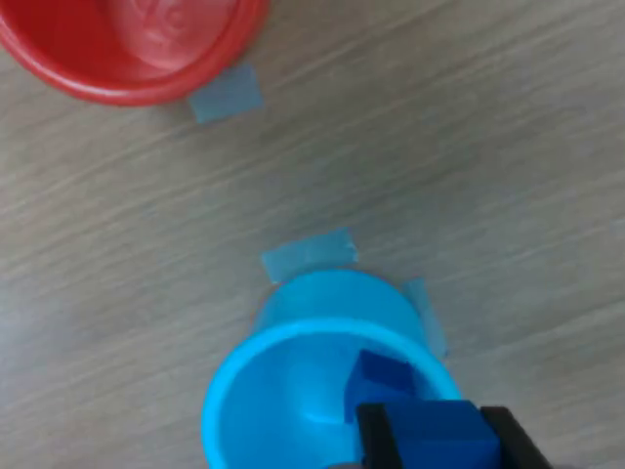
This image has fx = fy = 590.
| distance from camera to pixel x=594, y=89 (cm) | 25.0 |
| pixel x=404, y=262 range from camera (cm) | 27.9 |
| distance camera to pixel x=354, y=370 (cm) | 28.8 |
